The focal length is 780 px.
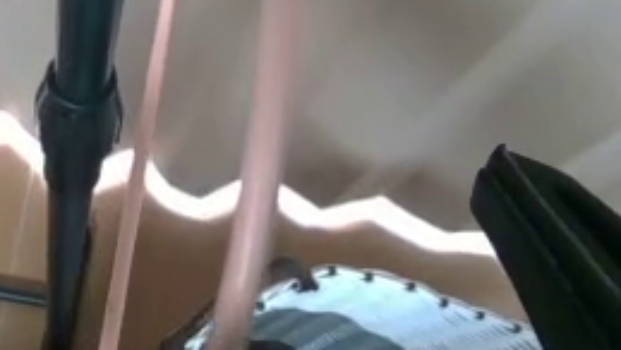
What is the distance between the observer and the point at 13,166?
99.8 cm

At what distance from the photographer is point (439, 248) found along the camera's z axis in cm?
119.5

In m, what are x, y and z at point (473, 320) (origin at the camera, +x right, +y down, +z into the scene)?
(0.138, 0.128, 0.727)

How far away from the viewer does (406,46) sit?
2.730ft

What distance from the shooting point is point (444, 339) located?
0.78 metres

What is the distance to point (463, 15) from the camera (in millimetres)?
780

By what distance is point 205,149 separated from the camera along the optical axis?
1.02 m

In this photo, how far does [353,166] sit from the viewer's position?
1076mm

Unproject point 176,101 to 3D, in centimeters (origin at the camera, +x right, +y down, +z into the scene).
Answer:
(-16.2, -8.8, 92.7)

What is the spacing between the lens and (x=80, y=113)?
10.41 inches

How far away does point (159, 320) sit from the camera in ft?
3.39
